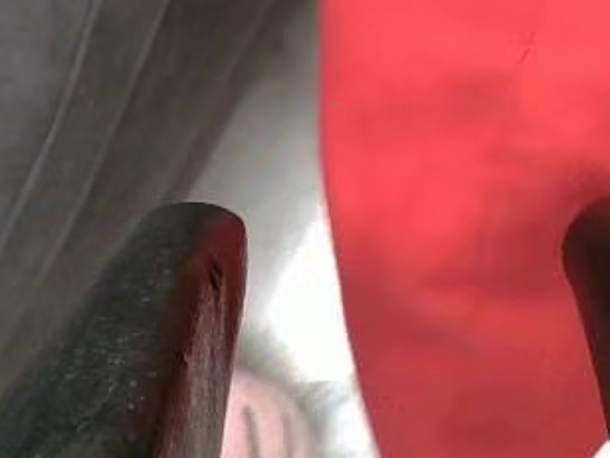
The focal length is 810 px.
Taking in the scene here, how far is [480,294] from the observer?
0.11 m

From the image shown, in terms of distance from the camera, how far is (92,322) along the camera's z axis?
7.0 cm

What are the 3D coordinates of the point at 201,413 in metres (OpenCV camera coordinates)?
(-0.009, 0.016, 0.073)

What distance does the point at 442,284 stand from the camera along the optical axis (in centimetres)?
10.9

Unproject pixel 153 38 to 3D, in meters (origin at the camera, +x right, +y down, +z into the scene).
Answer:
(-0.079, -0.100, 0.421)

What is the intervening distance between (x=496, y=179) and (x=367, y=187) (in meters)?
0.02

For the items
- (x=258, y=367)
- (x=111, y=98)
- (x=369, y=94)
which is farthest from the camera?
(x=258, y=367)

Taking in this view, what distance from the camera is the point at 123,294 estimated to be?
0.07m

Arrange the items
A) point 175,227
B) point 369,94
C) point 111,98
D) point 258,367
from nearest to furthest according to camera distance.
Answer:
point 175,227 → point 369,94 → point 111,98 → point 258,367

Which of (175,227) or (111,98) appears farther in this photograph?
(111,98)

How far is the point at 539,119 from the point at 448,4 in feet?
0.06

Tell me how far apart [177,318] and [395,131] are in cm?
4.8

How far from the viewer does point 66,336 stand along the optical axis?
0.228ft

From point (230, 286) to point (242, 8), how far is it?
0.42 meters

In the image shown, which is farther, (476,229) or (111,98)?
(111,98)

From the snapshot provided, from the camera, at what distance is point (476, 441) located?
11.9 cm

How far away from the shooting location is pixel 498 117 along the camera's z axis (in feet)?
0.32

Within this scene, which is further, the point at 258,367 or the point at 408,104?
the point at 258,367

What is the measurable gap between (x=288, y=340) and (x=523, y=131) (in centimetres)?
65.2

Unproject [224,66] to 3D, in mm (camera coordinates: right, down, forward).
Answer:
(-50, -102, 504)

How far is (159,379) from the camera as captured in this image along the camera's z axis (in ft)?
0.21

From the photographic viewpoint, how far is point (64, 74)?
15.31 inches

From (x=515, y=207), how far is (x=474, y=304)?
0.050 ft
